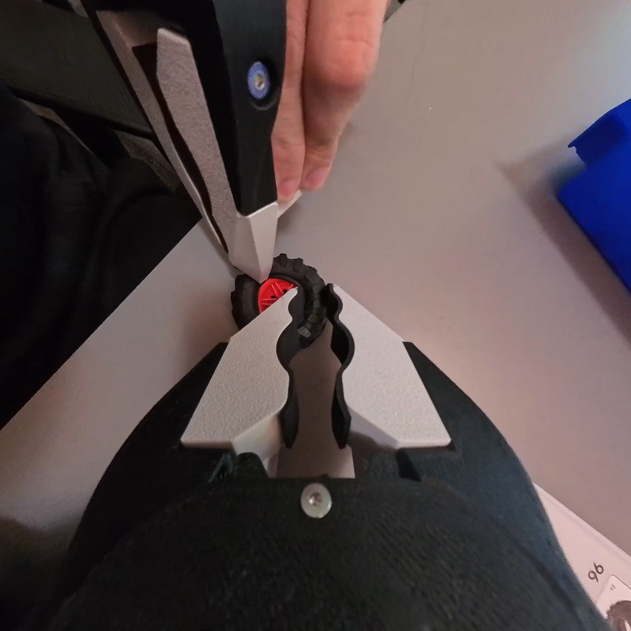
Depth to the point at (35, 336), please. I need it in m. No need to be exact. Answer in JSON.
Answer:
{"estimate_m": 0.18}
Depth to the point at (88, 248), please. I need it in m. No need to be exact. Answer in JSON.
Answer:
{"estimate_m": 0.22}
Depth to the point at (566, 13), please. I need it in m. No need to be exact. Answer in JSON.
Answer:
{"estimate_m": 0.22}
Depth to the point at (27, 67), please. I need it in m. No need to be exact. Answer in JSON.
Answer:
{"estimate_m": 0.24}
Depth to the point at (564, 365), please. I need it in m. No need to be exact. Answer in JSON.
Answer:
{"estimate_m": 0.16}
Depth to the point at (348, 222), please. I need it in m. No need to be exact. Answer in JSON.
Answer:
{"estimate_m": 0.18}
